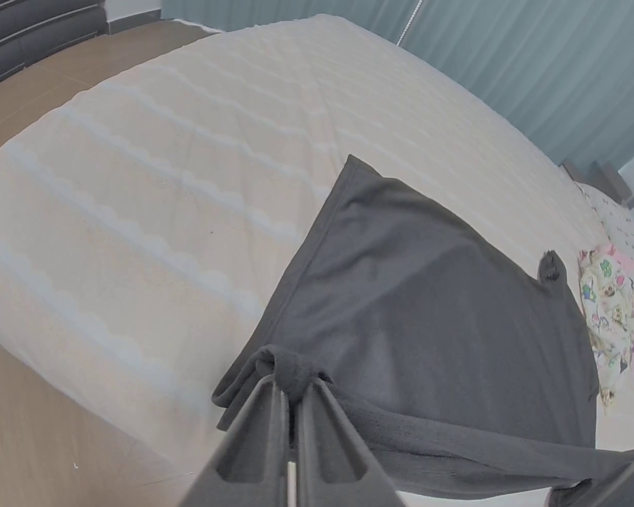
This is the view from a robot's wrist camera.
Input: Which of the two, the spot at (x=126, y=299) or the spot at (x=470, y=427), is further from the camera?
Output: Farther: the spot at (x=470, y=427)
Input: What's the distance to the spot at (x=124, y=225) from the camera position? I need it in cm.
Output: Maybe 18.3 cm.
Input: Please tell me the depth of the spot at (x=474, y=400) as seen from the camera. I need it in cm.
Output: Roughly 20.8 cm from the viewpoint.
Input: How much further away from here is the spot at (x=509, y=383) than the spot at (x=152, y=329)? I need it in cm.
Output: 7.4 cm more distance.
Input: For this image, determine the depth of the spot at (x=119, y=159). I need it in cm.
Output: Approximately 20.8 cm.
